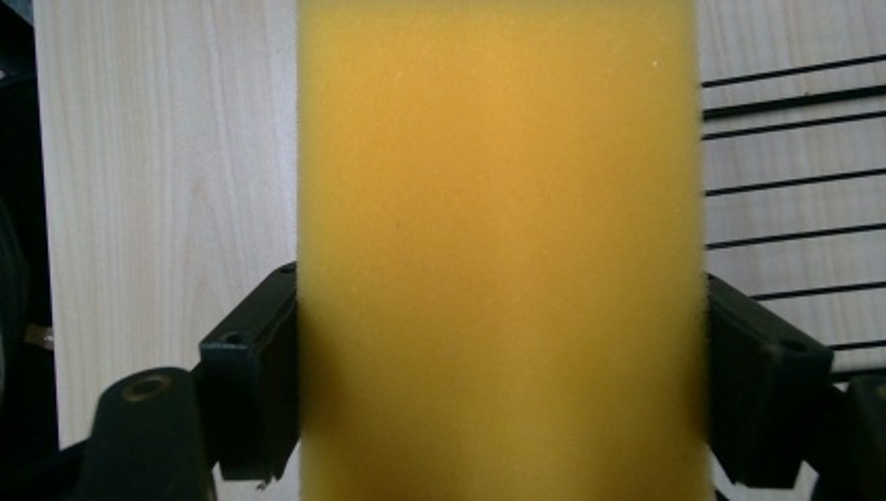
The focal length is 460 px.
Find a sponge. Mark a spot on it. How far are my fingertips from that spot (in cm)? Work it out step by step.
Where the fingertips would meet: pixel (478, 276), depth ≈ 11.2 cm
Sponge: pixel (498, 251), depth ≈ 6.7 cm
Ahead = object depth - fingertip depth = 6.7 - 11.2 = -4.5 cm
Right of the fingertips ≈ -0.1 cm
Down from the fingertips ≈ -0.6 cm
Distance = sqrt(ahead^2 + right^2 + down^2) = sqrt((-4.5)^2 + (-0.1)^2 + (-0.6)^2) = 4.5 cm
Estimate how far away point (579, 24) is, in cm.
6.5
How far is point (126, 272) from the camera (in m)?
0.19
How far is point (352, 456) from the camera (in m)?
0.07
